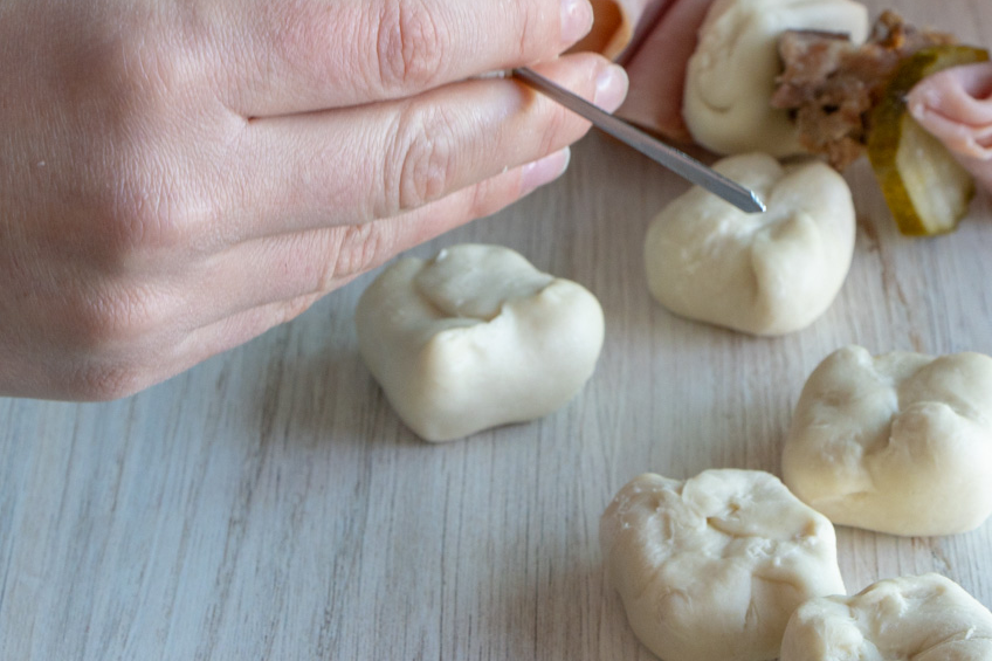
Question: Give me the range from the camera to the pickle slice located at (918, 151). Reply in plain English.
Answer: From where the picture was taken, the pickle slice located at (918, 151) is about 42.4 centimeters away.

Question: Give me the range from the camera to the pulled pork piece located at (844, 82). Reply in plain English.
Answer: From where the picture was taken, the pulled pork piece located at (844, 82) is about 42.7 centimeters away.

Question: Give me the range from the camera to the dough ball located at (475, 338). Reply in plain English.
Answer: From where the picture was taken, the dough ball located at (475, 338) is about 39.0 centimeters away.

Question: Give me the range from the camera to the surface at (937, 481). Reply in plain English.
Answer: From where the picture was taken, the surface at (937, 481) is about 37.3 centimeters away.

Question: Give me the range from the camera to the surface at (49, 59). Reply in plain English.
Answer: From where the picture was taken, the surface at (49, 59) is about 32.3 centimeters away.

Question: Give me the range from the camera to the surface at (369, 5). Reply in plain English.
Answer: From where the picture was taken, the surface at (369, 5) is about 32.3 centimeters away.

